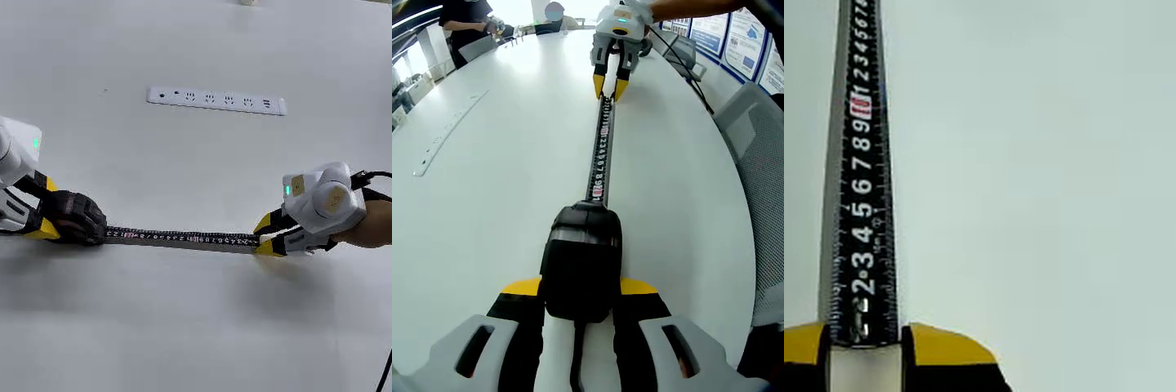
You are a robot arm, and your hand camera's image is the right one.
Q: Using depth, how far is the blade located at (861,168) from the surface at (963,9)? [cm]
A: roughly 14.2 cm
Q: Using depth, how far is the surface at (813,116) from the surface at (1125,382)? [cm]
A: roughly 20.2 cm
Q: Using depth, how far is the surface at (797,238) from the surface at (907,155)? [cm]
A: roughly 6.2 cm
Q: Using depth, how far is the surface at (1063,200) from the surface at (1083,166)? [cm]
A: roughly 2.8 cm
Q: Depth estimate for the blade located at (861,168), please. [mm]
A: 149 mm or so.
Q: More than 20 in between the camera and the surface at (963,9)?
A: nope
